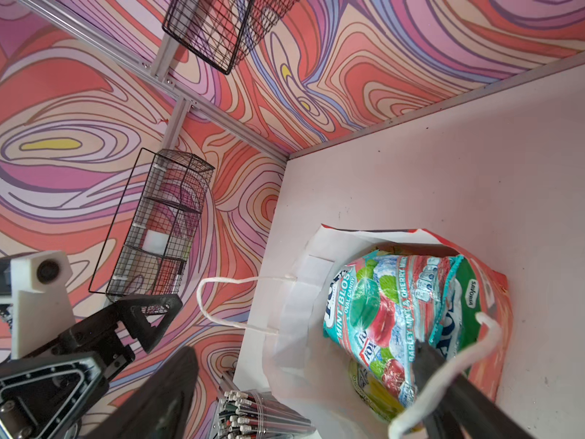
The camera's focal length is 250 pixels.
The point at (78,274) and the green pouch at pixel (471,296) sit about 30.6 inches from each other.
From the camera's viewpoint, the farther of the point at (357,315) and the green pouch at pixel (471,296) is the point at (357,315).
The estimated depth of the point at (365,262) from the camera is 10.7 inches.
Of the point at (408,184) and the point at (78,274), the camera is farther from the point at (78,274).
The range offset of the point at (223,196) beyond the point at (373,345) is 23.2 inches.
A straight line from the point at (223,196) to the point at (408,184) would be 22.5 inches long.
The vector from the point at (365,262) to the point at (373,345) has a length of 3.0 inches.
